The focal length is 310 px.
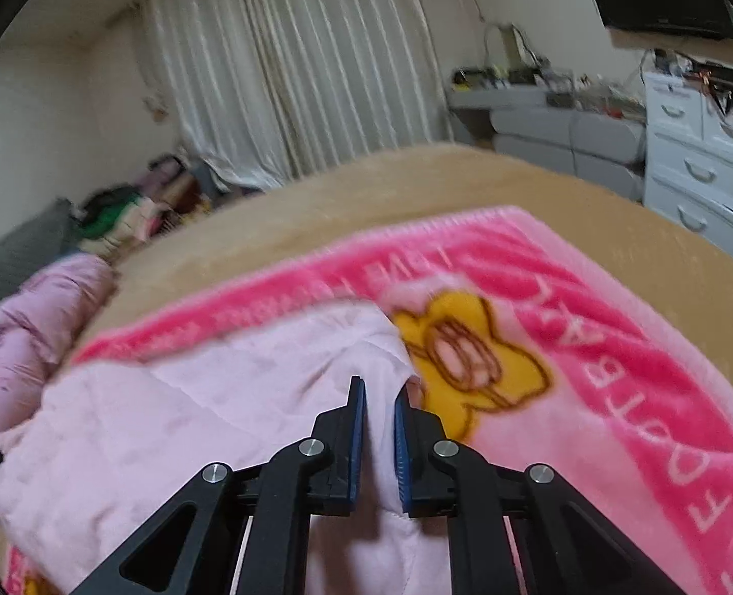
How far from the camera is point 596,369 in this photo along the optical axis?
0.204 m

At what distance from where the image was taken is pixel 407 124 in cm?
227.2

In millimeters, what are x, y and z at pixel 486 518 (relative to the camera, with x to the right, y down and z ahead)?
(24, 44, 48)

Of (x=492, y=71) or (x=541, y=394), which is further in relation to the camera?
(x=492, y=71)

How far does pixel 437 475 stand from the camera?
6.8cm

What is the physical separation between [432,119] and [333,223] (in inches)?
84.11

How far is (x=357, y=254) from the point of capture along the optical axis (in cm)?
47.2

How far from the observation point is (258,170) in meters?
2.195

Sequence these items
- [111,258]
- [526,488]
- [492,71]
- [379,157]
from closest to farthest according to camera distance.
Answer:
[526,488] → [379,157] → [111,258] → [492,71]

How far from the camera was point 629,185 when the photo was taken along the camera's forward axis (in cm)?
86.3

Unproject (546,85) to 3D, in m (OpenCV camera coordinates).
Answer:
(1.115, -1.361, 1.384)

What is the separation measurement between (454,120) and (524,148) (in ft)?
3.257

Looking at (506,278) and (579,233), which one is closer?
(506,278)

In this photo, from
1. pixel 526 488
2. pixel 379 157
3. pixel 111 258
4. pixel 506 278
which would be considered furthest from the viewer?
pixel 111 258

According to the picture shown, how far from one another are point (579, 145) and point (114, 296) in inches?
80.61

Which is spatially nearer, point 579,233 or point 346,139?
point 579,233

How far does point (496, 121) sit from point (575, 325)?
1.993 m

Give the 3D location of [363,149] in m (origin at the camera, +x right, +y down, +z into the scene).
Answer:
(-0.034, -1.193, 2.326)

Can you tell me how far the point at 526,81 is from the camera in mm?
1486

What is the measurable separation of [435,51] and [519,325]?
8.953 ft

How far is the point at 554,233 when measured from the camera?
0.387m

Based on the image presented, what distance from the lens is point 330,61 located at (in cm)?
188.5

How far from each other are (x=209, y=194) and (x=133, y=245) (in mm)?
894
